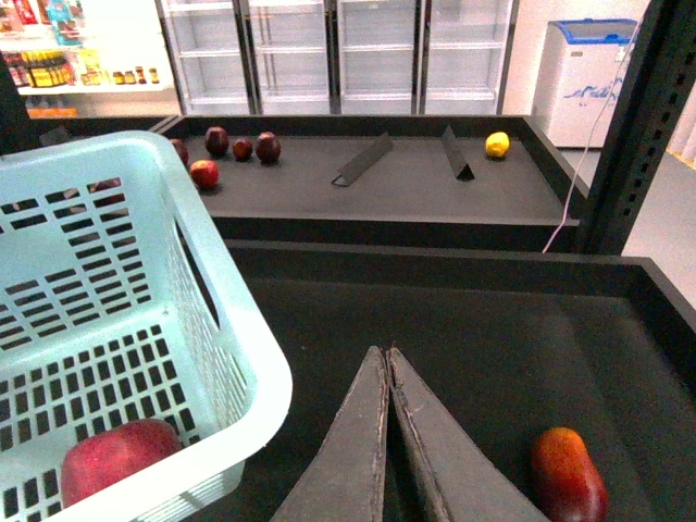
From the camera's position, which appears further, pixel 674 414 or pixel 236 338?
pixel 674 414

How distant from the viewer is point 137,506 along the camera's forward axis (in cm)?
16.7

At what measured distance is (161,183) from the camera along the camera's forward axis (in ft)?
1.119

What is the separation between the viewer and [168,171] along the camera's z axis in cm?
32.8

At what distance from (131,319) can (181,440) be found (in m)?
0.153

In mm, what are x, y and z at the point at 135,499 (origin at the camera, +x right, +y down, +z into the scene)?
(-84, 92, 169)

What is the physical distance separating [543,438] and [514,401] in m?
0.085

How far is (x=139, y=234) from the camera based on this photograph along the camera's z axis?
15.89 inches

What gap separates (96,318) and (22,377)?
0.084 m

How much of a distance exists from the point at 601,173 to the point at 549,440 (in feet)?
1.502

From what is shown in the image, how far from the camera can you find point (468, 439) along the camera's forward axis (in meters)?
0.071

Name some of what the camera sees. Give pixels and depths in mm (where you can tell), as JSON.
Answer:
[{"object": "yellow fruit", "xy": [497, 145], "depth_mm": 1258}, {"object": "dark tray", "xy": [489, 327]}, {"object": "dark post", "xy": [642, 121], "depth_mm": 626}, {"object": "basket", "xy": [164, 250]}, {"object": "oblong red-orange fruit", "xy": [568, 473], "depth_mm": 447}, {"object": "apple", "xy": [114, 458], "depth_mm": 303}]

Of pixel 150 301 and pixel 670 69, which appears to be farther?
pixel 670 69

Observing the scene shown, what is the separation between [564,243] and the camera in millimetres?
827

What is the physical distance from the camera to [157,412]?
0.389m

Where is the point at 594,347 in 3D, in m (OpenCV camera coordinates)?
(0.382, 0.126, 0.668)

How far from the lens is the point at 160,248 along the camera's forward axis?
42.1 centimetres

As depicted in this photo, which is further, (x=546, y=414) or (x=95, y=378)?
(x=546, y=414)
